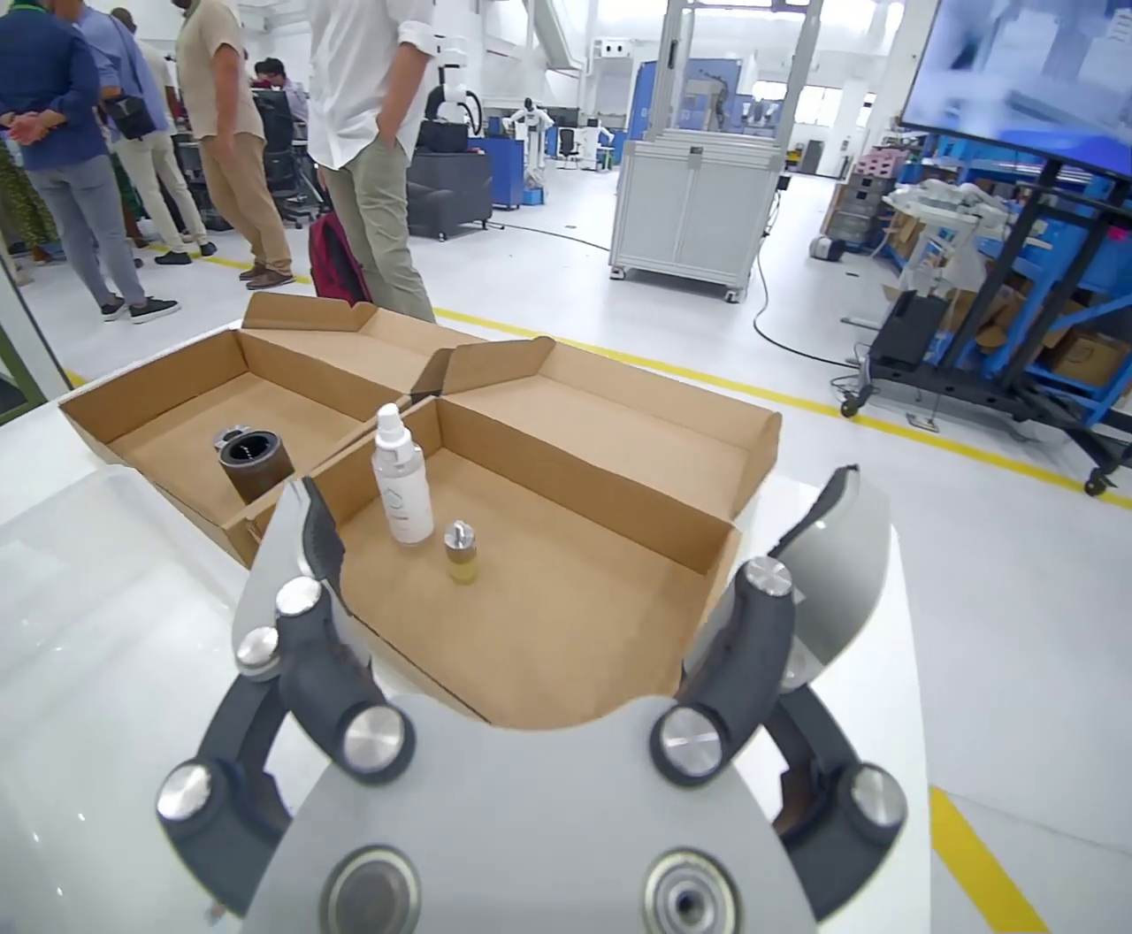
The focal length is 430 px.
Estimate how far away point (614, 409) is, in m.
0.550
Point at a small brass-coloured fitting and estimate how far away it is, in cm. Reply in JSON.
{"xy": [460, 553], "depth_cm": 33.8}
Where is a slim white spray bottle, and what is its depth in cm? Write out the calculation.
Location: (404, 493)
Edge pixels: (376, 479), (426, 470)
Size in pixels = √((426 - 376)² + (479 - 470)²) = 51 px
Physical size ≈ 3.8 cm
Depth = focal length · physical size / size in pixels = 430 · 3.8 / 51 = 32.0 cm
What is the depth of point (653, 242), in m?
2.653
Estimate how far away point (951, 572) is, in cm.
109.8
